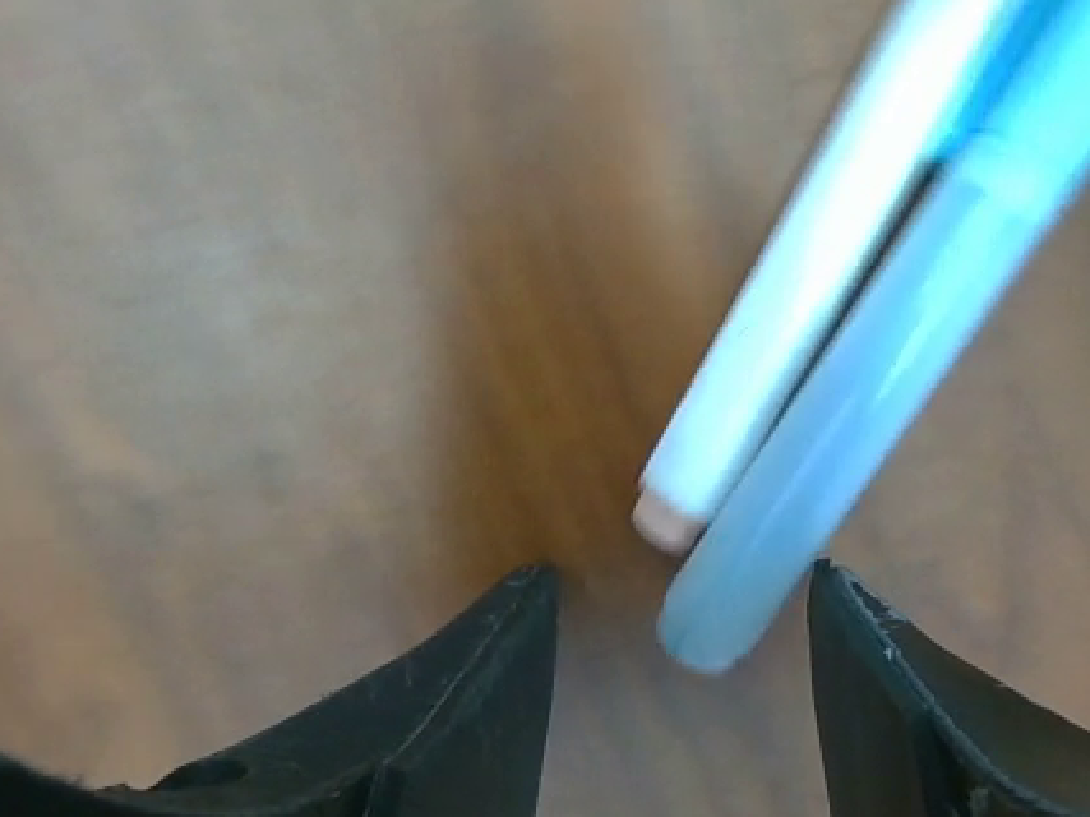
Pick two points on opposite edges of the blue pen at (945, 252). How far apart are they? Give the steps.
Physical size ≈ 1.6 cm
Edge pixels: (906, 228), (1003, 290)
Size in pixels = sqrt((1003 - 906)^2 + (290 - 228)^2) = 115 px
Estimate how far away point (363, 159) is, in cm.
13.0
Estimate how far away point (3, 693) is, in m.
0.146
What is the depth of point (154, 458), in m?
0.138
